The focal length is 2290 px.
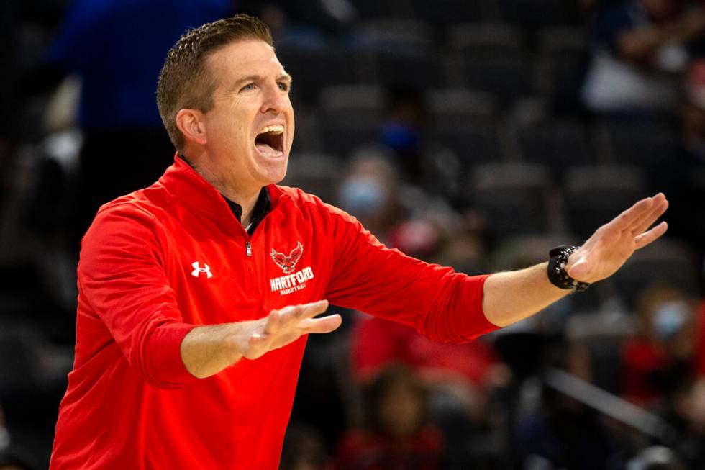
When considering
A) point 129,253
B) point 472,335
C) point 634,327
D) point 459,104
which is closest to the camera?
point 129,253

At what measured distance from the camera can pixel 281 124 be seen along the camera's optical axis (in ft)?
17.8

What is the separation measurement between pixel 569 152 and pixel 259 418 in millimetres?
13187

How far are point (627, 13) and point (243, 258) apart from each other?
45.7 feet

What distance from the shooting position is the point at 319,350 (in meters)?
12.6

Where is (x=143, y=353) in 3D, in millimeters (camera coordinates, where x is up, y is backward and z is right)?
(-234, -4531, -414)

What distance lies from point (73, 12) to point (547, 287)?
4.15 meters

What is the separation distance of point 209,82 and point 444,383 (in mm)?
6973

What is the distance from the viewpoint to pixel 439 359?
12664mm

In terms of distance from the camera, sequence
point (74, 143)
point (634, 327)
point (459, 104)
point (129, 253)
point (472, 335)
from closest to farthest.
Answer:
point (129, 253), point (472, 335), point (74, 143), point (634, 327), point (459, 104)

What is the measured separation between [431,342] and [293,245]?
7024 millimetres

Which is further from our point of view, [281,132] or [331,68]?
[331,68]

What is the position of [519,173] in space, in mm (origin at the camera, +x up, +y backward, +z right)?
(460, -17000, 1243)

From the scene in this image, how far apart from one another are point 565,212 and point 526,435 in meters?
5.68

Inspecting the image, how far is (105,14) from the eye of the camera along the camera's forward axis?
900cm

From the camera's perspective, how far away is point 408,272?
594 cm

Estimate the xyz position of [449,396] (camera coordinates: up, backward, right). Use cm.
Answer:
(-83, -1171, 50)

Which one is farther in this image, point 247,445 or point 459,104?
point 459,104

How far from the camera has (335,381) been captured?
469 inches

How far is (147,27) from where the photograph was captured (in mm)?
8906

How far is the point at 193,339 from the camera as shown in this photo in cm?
444

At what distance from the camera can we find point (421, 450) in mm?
10898

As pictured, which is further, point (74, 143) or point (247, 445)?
point (74, 143)
